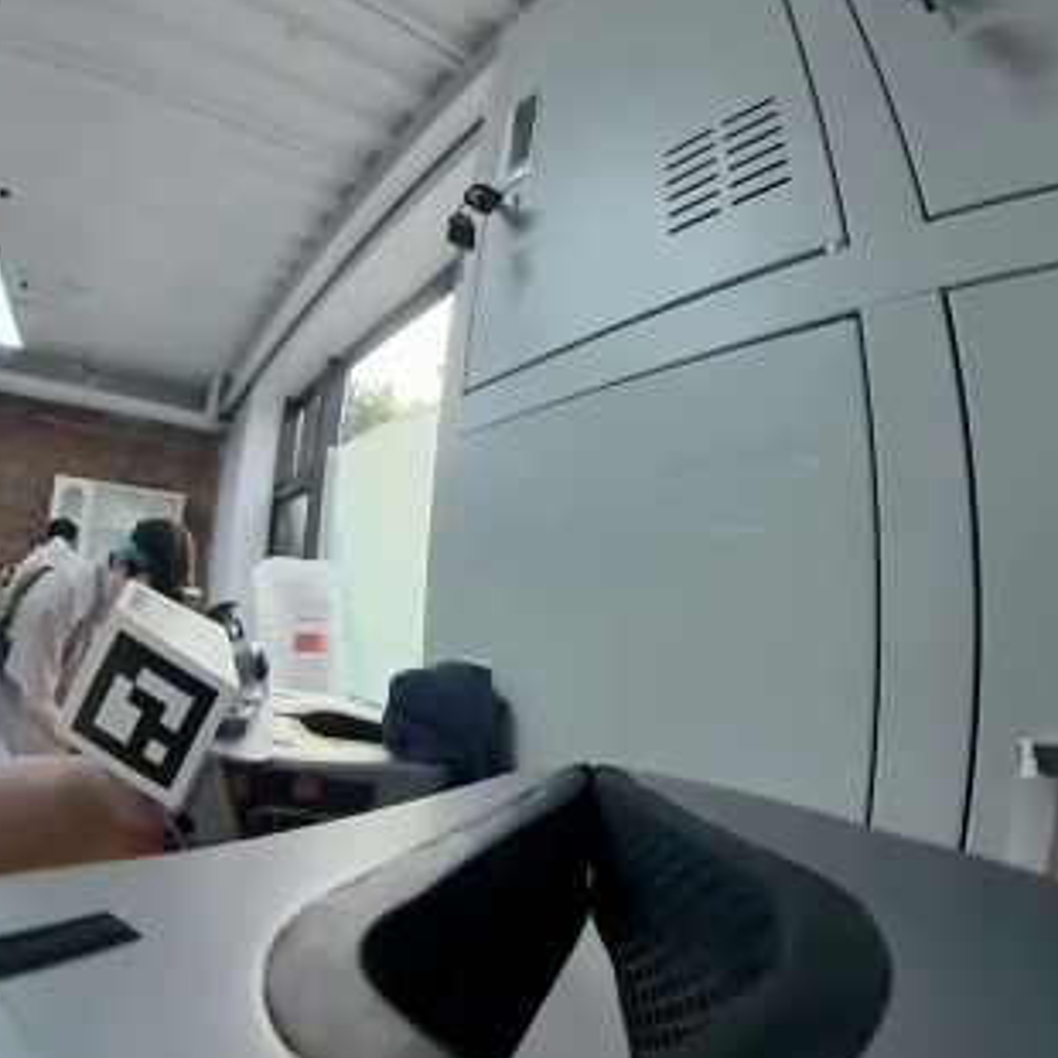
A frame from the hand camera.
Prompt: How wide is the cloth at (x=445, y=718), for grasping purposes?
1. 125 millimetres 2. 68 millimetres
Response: 2

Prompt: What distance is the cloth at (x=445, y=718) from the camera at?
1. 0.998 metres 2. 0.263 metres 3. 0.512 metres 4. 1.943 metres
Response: 2

